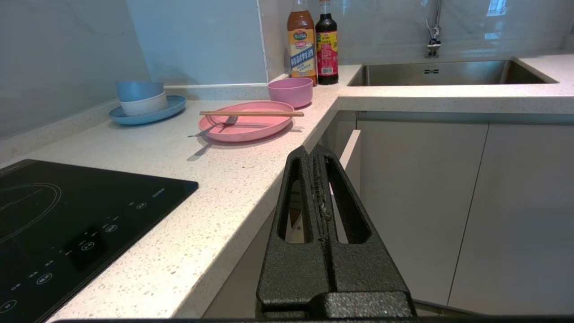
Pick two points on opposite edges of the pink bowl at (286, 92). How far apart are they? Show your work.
True size: about 10.8 cm
Edge pixels: (268, 92), (312, 92)
Size in the image = 312 - 268 = 44 px
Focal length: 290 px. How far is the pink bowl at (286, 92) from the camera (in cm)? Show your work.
Distance = focal length * true size / size in the image = 290 * 10.8 / 44 = 71.2 cm
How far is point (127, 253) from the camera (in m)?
0.31
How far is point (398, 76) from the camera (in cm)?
117.5
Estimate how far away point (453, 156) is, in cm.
77.7
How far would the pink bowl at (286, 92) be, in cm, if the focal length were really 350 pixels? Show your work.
Distance = focal length * true size / size in the image = 350 * 10.8 / 44 = 85.9 cm
